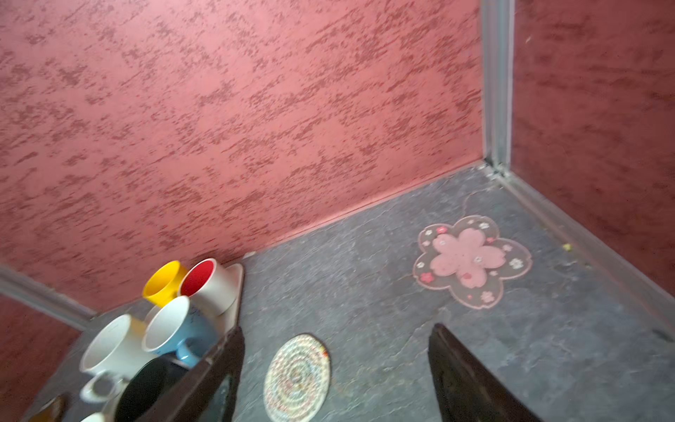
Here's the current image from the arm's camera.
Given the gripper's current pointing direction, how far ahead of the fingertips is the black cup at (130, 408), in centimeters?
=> 11.3 cm.
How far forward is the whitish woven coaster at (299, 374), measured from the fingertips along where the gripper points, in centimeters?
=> 14.4 cm.
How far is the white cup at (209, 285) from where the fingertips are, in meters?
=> 0.438 m.
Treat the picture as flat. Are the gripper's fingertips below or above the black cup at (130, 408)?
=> Above.
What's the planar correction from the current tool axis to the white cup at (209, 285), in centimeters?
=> Left by 23.2 cm / down by 24.4 cm.
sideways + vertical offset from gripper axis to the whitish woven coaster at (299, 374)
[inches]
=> Left by 1.9 in / down by 10.8 in.
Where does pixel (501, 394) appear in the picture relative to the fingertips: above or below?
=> Below.
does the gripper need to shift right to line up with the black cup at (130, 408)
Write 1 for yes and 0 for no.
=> 0
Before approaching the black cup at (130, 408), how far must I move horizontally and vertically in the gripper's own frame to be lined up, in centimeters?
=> Left by 27.6 cm / down by 29.2 cm.
